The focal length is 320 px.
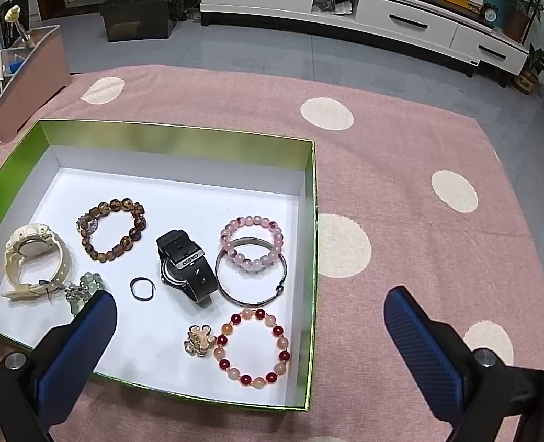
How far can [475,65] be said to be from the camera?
1508 millimetres

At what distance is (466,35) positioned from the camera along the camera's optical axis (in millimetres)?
1365

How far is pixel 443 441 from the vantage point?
19.0 cm

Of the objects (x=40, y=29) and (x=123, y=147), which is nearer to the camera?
(x=123, y=147)

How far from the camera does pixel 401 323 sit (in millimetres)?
98

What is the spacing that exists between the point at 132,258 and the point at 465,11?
6.815ft

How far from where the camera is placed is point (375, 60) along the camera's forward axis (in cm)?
149.3

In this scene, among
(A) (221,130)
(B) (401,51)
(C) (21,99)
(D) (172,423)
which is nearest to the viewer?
(D) (172,423)

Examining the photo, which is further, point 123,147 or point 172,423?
point 123,147

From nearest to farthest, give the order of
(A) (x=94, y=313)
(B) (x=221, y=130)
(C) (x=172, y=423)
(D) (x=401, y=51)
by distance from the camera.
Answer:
(A) (x=94, y=313) < (C) (x=172, y=423) < (B) (x=221, y=130) < (D) (x=401, y=51)

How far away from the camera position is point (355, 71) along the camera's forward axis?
138.7 centimetres

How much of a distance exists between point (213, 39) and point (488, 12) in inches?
66.49

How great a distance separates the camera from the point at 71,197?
0.935 feet

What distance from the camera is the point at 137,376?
8.05 inches

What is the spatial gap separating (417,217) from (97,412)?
346 mm

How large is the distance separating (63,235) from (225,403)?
8.82 inches

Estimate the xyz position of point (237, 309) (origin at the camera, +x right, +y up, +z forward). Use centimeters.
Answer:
(-2.7, -7.0, 24.5)

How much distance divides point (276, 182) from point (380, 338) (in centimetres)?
16.9

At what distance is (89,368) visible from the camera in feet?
0.268

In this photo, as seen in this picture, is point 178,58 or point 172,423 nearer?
point 172,423

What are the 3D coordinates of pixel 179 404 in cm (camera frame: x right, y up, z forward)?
(-6.4, -13.3, 19.8)

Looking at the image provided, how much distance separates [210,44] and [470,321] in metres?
1.593

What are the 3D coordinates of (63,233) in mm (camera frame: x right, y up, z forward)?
(-198, -15, 262)
